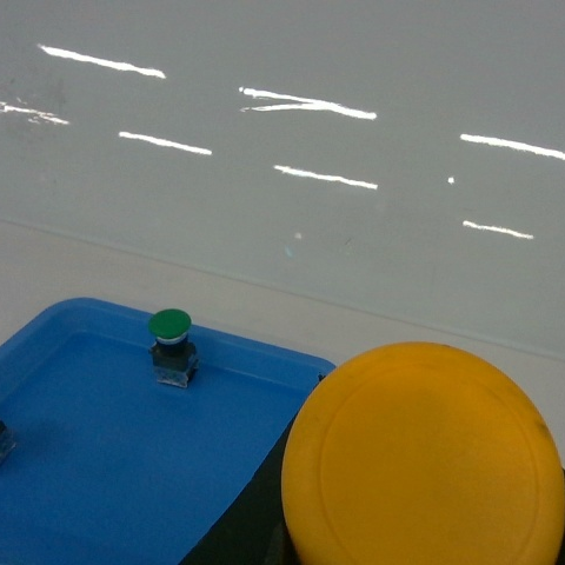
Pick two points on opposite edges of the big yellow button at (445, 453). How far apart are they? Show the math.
Actual size ≈ 4.1 cm
Endpoints: (285, 453), (558, 453)
Size in the image = 558 - 285 = 273 px
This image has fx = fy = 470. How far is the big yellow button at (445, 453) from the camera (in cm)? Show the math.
Distance from the camera = focal length * actual size / size in the image = 470 * 4.1 / 273 = 7.1 cm
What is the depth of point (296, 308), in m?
0.595
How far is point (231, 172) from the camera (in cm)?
60.9
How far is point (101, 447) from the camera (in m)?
0.409
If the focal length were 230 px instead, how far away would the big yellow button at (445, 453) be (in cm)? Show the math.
Distance from the camera = focal length * actual size / size in the image = 230 * 4.1 / 273 = 3.5 cm
